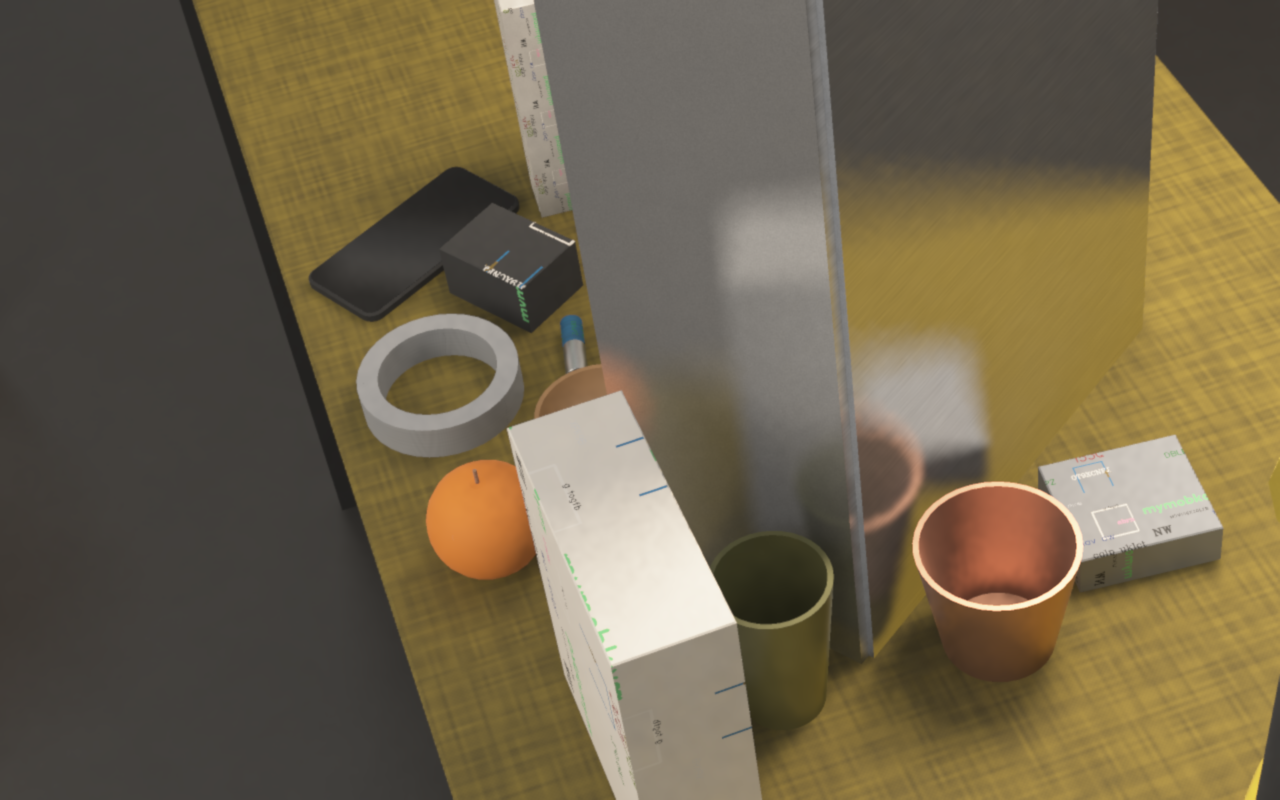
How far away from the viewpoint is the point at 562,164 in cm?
156.0

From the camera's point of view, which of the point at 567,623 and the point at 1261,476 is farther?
the point at 1261,476

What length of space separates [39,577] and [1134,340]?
1.31m

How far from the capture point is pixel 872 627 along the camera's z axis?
4.189 feet

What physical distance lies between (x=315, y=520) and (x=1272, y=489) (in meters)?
1.70

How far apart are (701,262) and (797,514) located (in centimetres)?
16.7

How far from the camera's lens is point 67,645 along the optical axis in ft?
7.52

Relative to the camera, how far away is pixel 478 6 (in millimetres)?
1767

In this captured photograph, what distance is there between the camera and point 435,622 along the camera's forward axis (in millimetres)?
1351

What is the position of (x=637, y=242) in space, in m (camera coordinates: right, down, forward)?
(-0.001, -0.079, 1.164)

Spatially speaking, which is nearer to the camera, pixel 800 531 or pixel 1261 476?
pixel 800 531

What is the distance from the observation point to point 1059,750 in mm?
1238

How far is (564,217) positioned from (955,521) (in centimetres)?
42.7

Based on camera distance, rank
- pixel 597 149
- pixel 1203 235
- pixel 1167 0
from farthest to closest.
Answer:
1. pixel 1167 0
2. pixel 1203 235
3. pixel 597 149

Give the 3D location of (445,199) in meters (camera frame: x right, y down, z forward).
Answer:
(-0.133, -0.138, 1.601)

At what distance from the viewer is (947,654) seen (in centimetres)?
128.6

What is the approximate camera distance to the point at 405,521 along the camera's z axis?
140.9 cm
